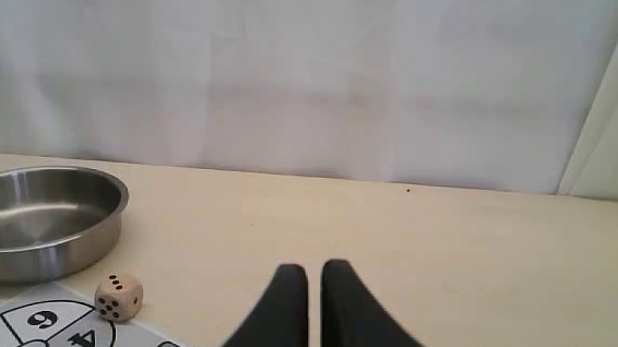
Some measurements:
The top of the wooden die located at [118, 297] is 0.029 m above the tabletop.
